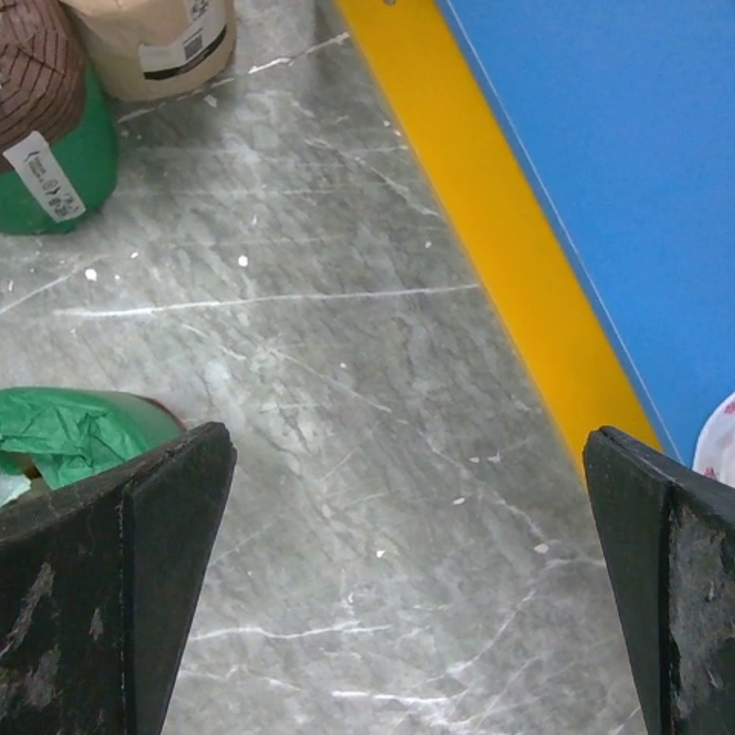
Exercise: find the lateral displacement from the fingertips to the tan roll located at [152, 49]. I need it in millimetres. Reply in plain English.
It's 155 mm to the left.

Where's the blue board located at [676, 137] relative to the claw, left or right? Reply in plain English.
Right, that's it.

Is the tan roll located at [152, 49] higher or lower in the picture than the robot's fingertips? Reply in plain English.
In the picture, the tan roll located at [152, 49] appears higher than the robot's fingertips.

